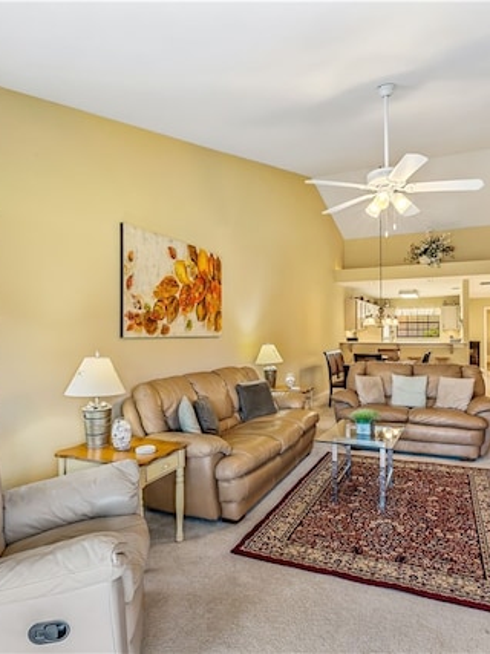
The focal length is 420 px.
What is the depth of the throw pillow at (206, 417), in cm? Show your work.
Endpoints: (200, 396), (212, 434)
Physical span ≈ 33.1 cm
Span in the image = sqrt((212 - 200)^2 + (434 - 396)^2) = 40 px
Distance from the camera = focal length * physical span / span in the image = 420 * 33.1 / 40 = 347.6 cm
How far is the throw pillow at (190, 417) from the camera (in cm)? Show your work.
Endpoints: (183, 396), (195, 433)
Physical span ≈ 31.7 cm
Span in the image = sqrt((195 - 183)^2 + (433 - 396)^2) = 39 px
Distance from the camera = focal length * physical span / span in the image = 420 * 31.7 / 39 = 341.4 cm
